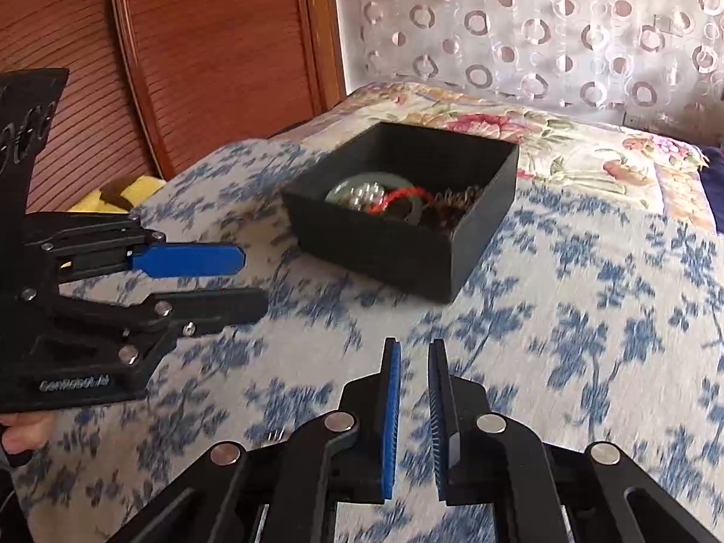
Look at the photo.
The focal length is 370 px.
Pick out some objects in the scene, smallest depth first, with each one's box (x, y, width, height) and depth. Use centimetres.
black open box: [282, 123, 237, 180]; 20.6 cm
floral bedspread: [281, 81, 435, 151]; 89.4 cm

